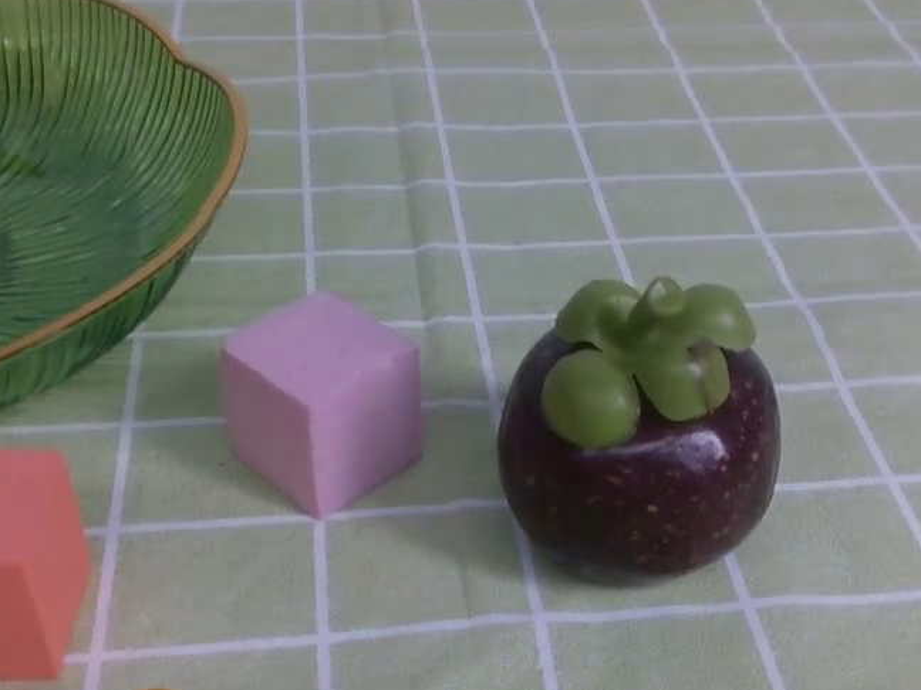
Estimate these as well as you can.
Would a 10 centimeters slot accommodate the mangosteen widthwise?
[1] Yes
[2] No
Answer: 1
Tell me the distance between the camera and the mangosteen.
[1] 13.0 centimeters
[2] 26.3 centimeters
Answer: 2
